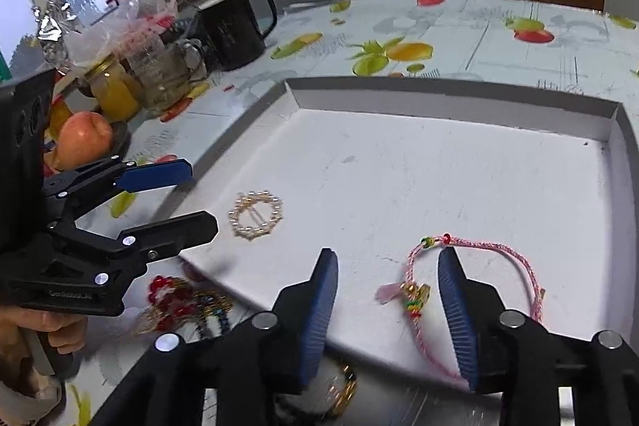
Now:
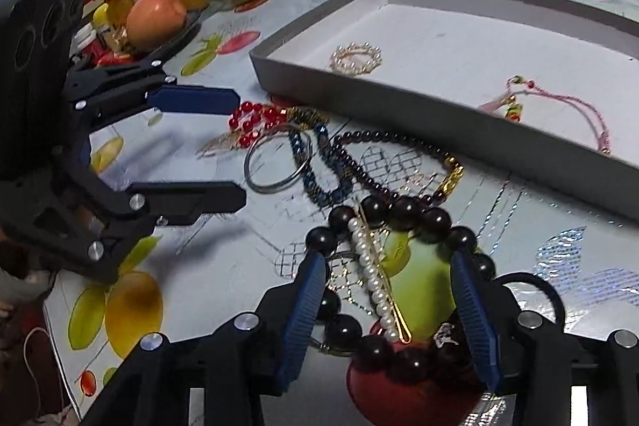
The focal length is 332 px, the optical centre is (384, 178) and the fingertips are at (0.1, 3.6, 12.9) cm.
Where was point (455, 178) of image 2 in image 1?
[348, 395]
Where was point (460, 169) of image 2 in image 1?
[354, 384]
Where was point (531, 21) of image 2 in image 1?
[458, 115]
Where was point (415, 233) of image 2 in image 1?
out of view
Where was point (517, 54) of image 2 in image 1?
[438, 176]
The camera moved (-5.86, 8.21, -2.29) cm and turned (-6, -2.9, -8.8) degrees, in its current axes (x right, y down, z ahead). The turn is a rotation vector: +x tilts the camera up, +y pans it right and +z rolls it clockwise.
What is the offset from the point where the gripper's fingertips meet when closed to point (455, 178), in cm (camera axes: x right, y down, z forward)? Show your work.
Match in image 1: (348, 395)
Lens distortion: too large to triangulate
Estimated depth ~ 16.2 cm
Right of the camera = (x - centre x) * depth / focal length = (455 - 384) * 16.2 / 332 = 3.5 cm
Down from the camera = (y - centre y) * depth / focal length = (178 - 178) * 16.2 / 332 = 0.0 cm
From the fingertips = (right, down, depth) - fingertips = (3.5, 0.0, 16.2) - (0.1, 3.6, 12.9) = (3.4, -3.6, 3.3) cm
If I closed now, would that point be between the fingertips? no
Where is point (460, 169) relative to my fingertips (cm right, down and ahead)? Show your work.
Match in image 1: (354, 384)
Lens distortion: too large to triangulate
Estimated depth ~ 16.4 cm
Right of the camera = (x - centre x) * depth / focal length = (460 - 384) * 16.4 / 332 = 3.8 cm
Down from the camera = (y - centre y) * depth / focal length = (169 - 178) * 16.4 / 332 = -0.4 cm
From the fingertips = (right, down, depth) - fingertips = (3.8, -0.4, 16.4) - (0.1, 3.6, 12.9) = (3.7, -4.0, 3.5) cm
If I closed now, would that point be between the fingertips? no
